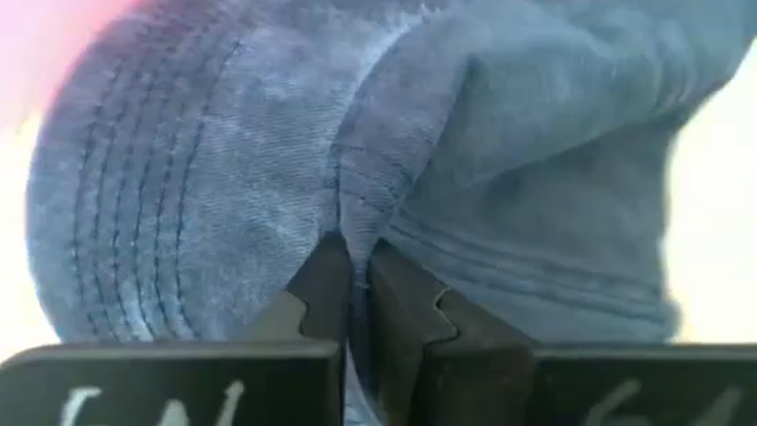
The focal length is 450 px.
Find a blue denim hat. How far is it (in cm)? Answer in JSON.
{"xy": [444, 118], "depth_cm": 10.9}
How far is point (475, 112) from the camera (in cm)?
11.8
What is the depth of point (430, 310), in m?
0.068
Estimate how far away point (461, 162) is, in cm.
11.9
